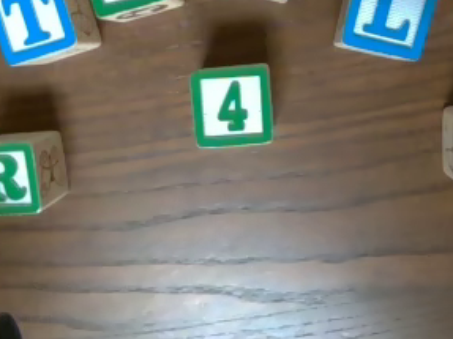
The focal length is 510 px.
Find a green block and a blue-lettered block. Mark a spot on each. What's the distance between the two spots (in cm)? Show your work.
Green block: at (231, 89), depth ≈ 19.6 cm
Blue-lettered block: at (389, 7), depth ≈ 18.6 cm
Gap in the image plane ≈ 6.4 cm
Depth gap = 19.6 - 18.6 = 1.0 cm
Straight-line distance = √(gap in the image plane² + depth gap²) = √(6.4² + 1.0²) = 6.5 cm
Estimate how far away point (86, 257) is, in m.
0.245
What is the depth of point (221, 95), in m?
0.196
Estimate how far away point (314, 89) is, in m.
0.224
